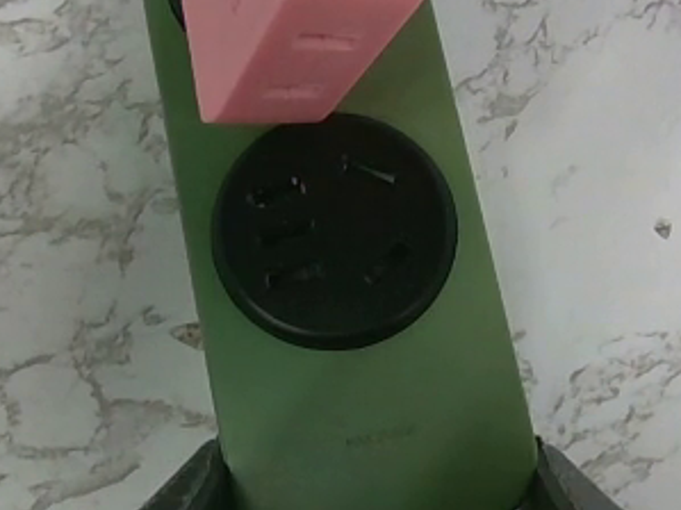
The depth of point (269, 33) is 10.3 cm.
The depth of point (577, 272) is 17.1 cm.
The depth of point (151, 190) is 16.8 cm.
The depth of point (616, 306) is 17.0 cm.
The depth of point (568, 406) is 16.3 cm.
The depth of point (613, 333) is 16.8 cm.
